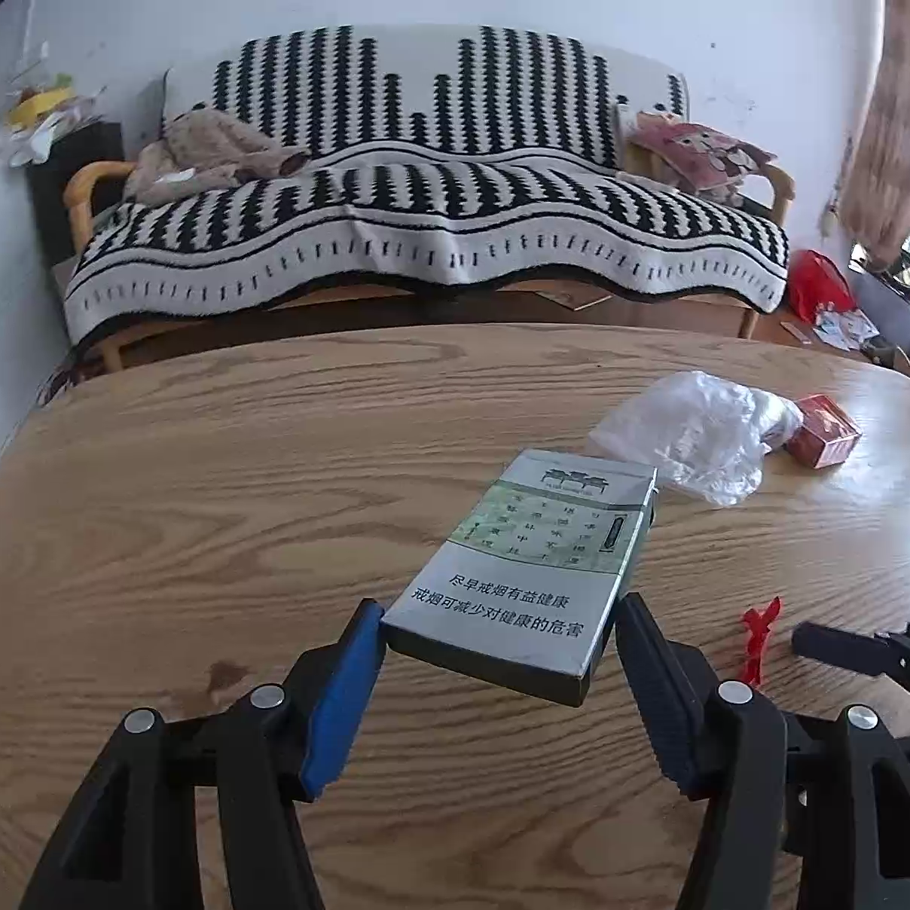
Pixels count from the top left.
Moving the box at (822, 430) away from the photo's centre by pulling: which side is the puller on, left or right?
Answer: Right
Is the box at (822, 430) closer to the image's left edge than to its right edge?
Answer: No
